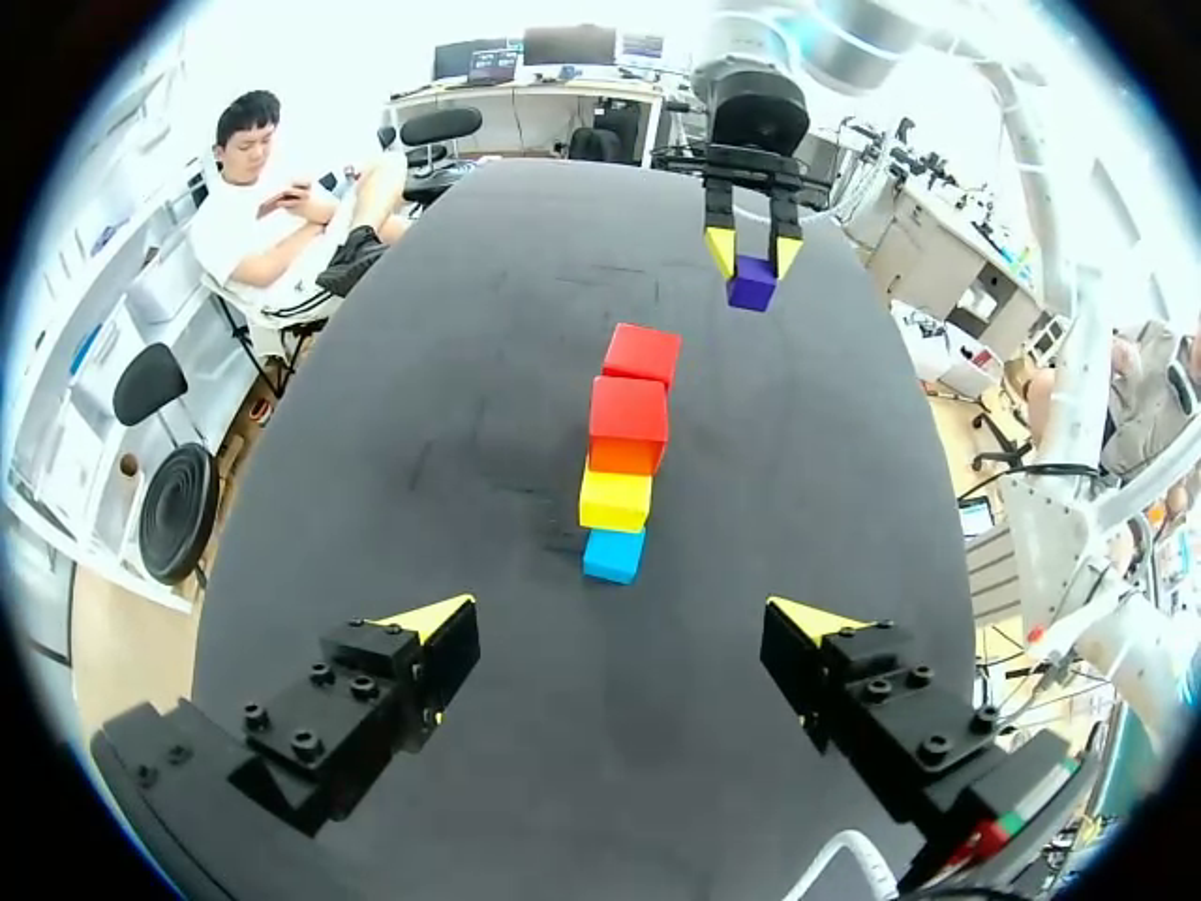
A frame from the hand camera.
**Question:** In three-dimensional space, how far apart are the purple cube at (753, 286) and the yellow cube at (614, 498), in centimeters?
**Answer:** Just about 19.5 centimeters.

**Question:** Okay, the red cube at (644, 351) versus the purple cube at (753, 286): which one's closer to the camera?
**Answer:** Pretty sure it's the red cube.

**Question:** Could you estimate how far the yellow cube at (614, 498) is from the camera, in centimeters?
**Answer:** Depth: 17.1 centimeters.

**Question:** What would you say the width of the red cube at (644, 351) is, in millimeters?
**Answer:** I'd say 31 millimeters.

